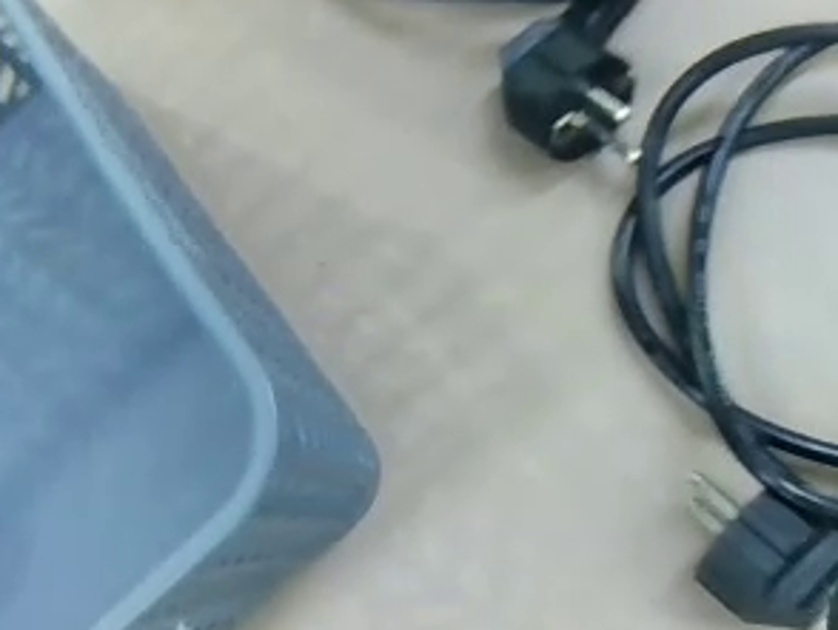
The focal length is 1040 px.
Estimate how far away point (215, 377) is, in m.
0.321
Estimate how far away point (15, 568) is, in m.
0.320
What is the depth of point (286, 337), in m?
0.290
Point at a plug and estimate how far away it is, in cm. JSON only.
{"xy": [773, 565], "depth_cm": 27.5}
